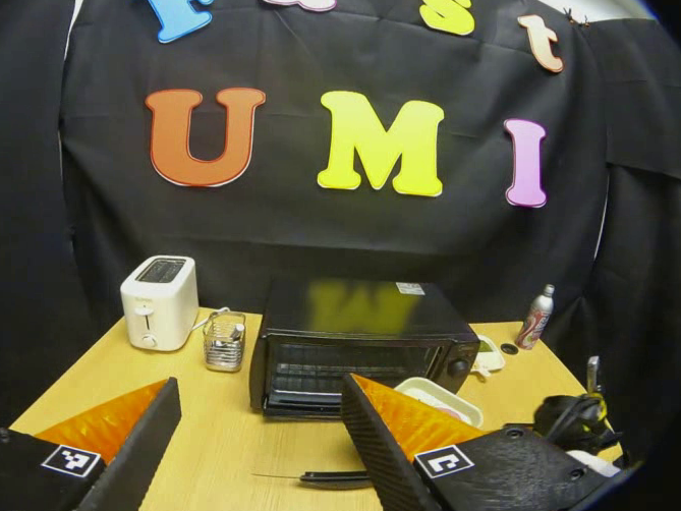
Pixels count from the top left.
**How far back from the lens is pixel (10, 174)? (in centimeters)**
approx. 39.7 cm

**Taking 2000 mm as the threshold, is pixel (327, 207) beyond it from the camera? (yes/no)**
no

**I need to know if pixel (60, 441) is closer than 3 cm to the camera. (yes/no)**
no

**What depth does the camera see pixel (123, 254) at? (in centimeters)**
approx. 72.1 cm

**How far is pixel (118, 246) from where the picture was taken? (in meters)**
approx. 0.712 m

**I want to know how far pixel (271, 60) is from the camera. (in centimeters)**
approx. 65.3 cm

